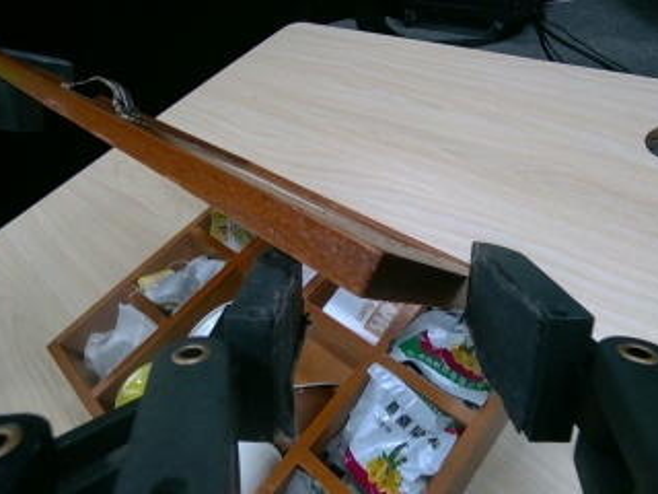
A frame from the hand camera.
the spot at (418, 359) depth estimate ... 238 mm
the spot at (293, 344) observed depth ... 82 mm
camera distance difference the spot at (202, 239) vs the spot at (593, 361) ... 272 mm
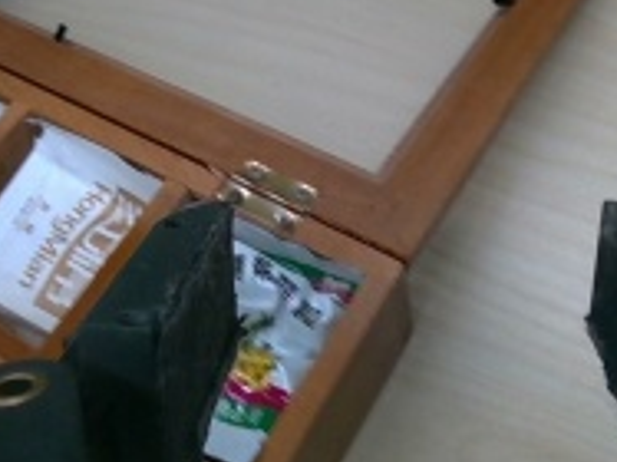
the spot at (555, 160) depth estimate ... 241 mm
the spot at (334, 136) observed depth ... 260 mm
camera distance difference the spot at (64, 51) vs the spot at (572, 404) ... 33 mm
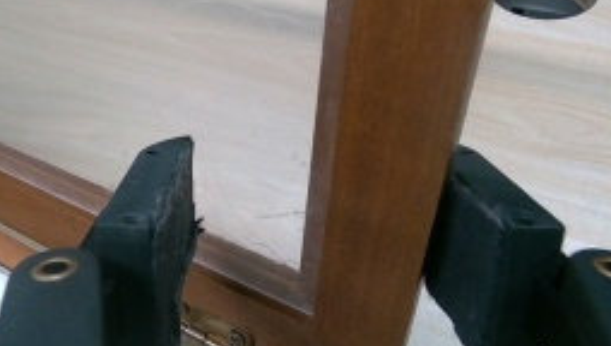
the spot at (412, 195) depth estimate ... 76 mm
the spot at (107, 174) observed depth ... 126 mm
camera distance difference the spot at (588, 171) vs the spot at (376, 99) ... 134 mm
